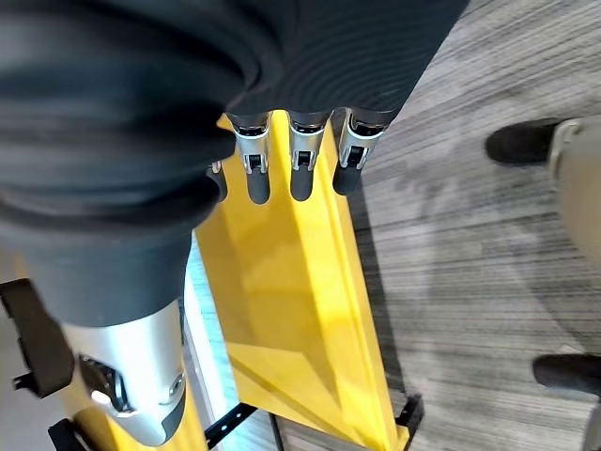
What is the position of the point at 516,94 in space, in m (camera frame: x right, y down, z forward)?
(0.379, -0.239, 0.483)

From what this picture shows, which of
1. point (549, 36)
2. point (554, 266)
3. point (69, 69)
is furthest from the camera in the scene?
point (554, 266)

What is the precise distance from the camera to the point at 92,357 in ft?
0.22

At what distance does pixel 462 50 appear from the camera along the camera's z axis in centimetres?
51.5

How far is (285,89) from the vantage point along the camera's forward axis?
0.253ft

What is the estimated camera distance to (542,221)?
1.631 ft

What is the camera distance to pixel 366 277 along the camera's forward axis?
0.73 m

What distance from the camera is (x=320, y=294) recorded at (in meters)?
0.57

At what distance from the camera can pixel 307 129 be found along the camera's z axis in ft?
0.45

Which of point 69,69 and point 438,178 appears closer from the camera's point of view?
point 69,69

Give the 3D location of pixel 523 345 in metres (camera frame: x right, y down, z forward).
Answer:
(0.444, 0.197, 0.550)

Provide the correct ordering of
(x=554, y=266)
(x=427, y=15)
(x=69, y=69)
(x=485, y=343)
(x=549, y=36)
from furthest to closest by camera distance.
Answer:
(x=485, y=343)
(x=554, y=266)
(x=549, y=36)
(x=427, y=15)
(x=69, y=69)

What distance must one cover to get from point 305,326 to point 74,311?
1.932 feet

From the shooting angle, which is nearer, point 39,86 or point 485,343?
point 39,86

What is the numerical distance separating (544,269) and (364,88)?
2.001ft

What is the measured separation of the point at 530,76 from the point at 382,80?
0.58m

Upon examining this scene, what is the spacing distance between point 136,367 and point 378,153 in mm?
663

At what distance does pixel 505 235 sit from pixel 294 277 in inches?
15.64

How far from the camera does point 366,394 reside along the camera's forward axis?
0.54 m

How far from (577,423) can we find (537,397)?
0.07 m

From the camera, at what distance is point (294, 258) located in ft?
1.98

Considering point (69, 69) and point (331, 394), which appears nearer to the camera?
point (69, 69)

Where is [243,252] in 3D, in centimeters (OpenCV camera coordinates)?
(-10.4, 3.1, 72.3)
